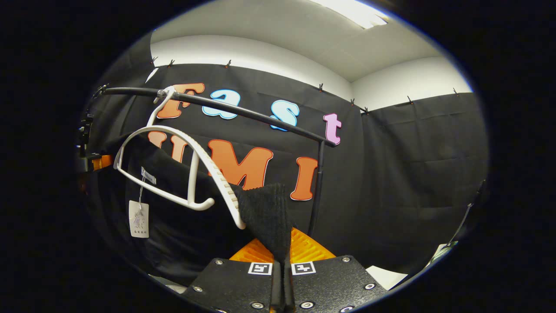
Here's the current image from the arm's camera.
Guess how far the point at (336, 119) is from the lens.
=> 1.015 m
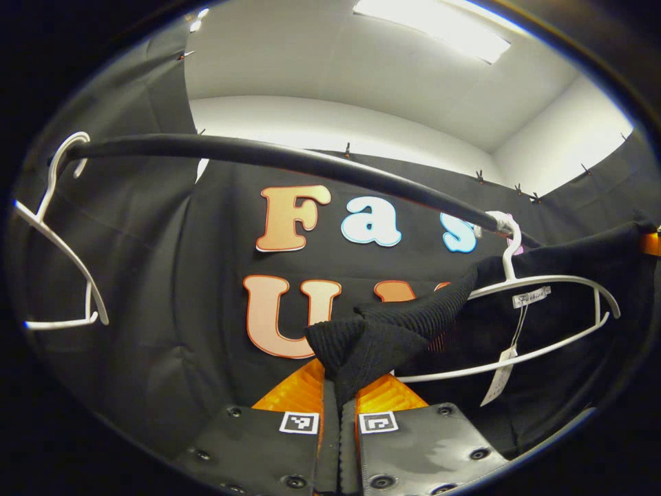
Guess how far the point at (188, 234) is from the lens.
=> 0.737 m
